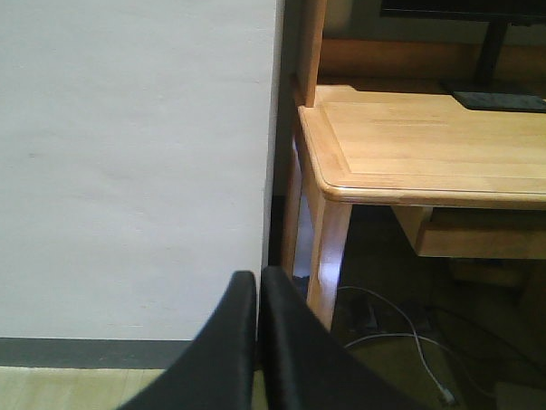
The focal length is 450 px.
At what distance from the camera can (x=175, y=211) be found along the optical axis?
92.2 cm

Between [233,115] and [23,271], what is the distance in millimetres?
593

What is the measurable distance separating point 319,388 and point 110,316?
109.9 centimetres

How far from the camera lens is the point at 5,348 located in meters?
1.089

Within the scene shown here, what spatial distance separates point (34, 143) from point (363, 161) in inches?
23.93

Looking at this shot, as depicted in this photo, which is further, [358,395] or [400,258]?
[400,258]

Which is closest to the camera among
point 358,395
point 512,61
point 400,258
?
point 358,395

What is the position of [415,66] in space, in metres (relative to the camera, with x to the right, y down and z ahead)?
(0.316, -0.309, 1.005)

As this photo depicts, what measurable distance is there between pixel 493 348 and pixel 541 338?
6.01 inches

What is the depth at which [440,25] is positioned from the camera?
100.8 cm

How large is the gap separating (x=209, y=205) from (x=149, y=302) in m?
0.306

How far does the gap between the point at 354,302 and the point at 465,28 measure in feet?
2.768

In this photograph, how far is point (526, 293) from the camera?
1.452m

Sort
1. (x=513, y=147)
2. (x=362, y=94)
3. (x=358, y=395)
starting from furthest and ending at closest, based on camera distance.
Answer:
(x=362, y=94) > (x=513, y=147) > (x=358, y=395)

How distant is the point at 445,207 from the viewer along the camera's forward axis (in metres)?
0.641

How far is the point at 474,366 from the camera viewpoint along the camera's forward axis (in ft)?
4.180

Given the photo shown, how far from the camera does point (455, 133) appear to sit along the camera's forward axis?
29.58 inches

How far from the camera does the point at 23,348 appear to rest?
1.092 m

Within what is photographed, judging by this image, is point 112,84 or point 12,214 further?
point 12,214

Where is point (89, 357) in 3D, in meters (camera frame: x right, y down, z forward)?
(-0.454, 0.375, 1.114)

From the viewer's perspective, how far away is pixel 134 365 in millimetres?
1135

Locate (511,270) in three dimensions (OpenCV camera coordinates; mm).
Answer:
(774, 211, 1512)

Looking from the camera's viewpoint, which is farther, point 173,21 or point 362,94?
point 362,94
